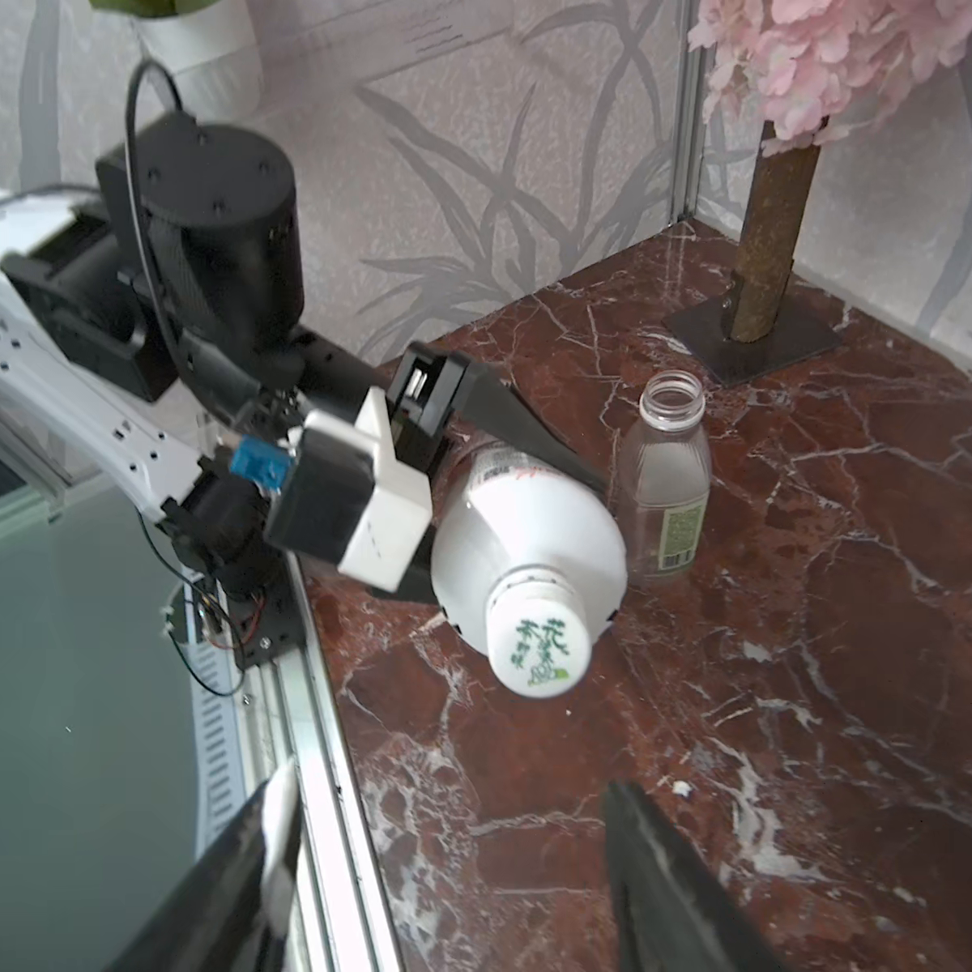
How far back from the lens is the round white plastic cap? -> 154 millimeters.
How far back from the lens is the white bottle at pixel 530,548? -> 185 millimeters.
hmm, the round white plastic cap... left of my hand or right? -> Right.
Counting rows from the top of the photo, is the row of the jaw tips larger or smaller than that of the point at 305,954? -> Smaller.
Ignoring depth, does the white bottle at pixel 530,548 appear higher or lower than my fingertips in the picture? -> Higher.
